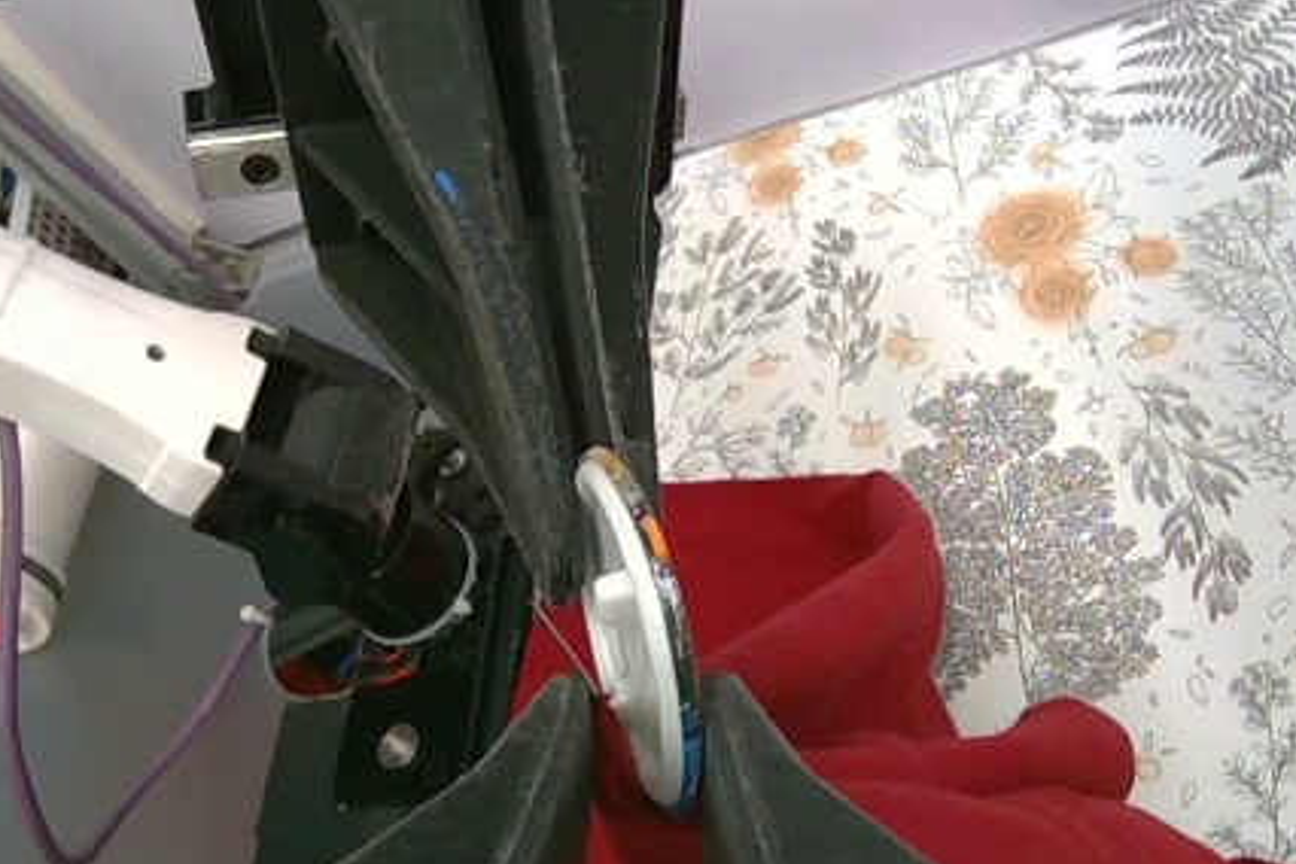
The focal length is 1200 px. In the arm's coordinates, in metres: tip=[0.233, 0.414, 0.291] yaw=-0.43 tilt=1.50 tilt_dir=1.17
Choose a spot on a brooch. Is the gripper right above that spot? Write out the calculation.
Brooch: at (634, 619)
Spot straight below the gripper: (644, 699)
Offset right in the image ~ 0.008 m
Offset up in the image ~ -0.002 m
Image right, in the arm's axes = (cos(yaw), sin(yaw)) = (cos(-0.43), sin(-0.43)) = (0.909, -0.417)
Image up, in the arm's axes = (-sin(yaw), cos(yaw)) = (0.417, 0.909)
Move = offset right * image right + offset up * image up = 0.008 * (0.909, -0.417) + (-0.002) * (0.417, 0.909) = (0.006, -0.005) m
New position = tip + move = (0.233, 0.414) + (0.006, -0.005) = (0.239, 0.409) m
Distance to move = sqrt(0.006**2 + (-0.005)**2) = 0.008 m
Lined up (within 0.02 m)? 0.008 < 0.02, so yes
